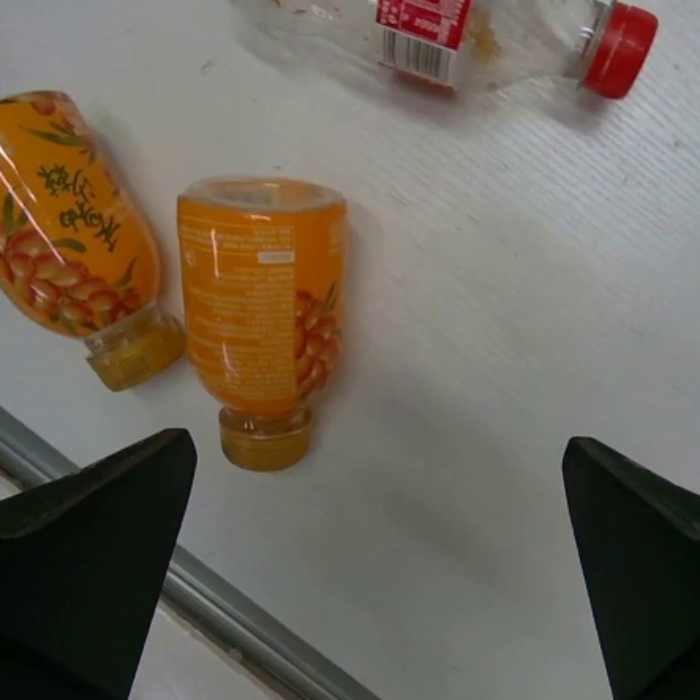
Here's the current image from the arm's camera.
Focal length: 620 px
**What is the Euclidean distance from the gripper fingertips to the orange bottle at <18, 173>, in cm?**
18.3 centimetres

